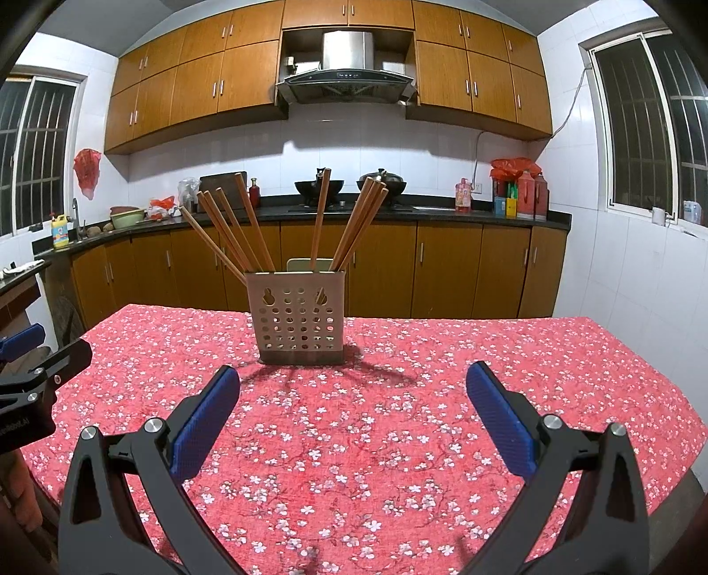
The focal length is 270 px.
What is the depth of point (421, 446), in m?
0.246
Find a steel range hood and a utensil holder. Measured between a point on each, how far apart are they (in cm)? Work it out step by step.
Steel range hood: at (348, 76), depth: about 129.3 cm
Utensil holder: at (298, 330), depth: about 37.0 cm
Offset in the image plane: about 133.4 cm
Depth offset = 129.3 - 37.0 = 92.3 cm
Distance = sqrt(offset in the image plane^2 + depth offset^2) = sqrt(133.4^2 + 92.3^2) = 162.2 cm
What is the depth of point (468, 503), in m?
0.170
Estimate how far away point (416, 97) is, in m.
1.435
